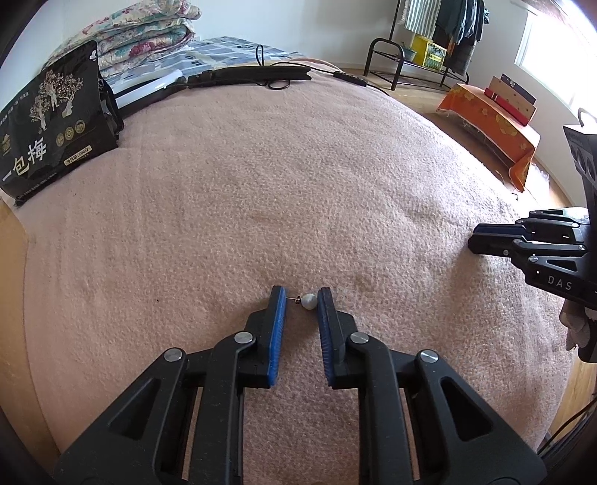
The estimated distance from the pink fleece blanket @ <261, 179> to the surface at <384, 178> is 4.2 inches.
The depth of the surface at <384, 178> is 7.6 inches.
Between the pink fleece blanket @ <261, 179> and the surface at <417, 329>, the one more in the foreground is the surface at <417, 329>.
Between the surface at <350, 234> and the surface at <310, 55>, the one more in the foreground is the surface at <350, 234>.
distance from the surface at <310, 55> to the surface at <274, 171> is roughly 72.1 inches
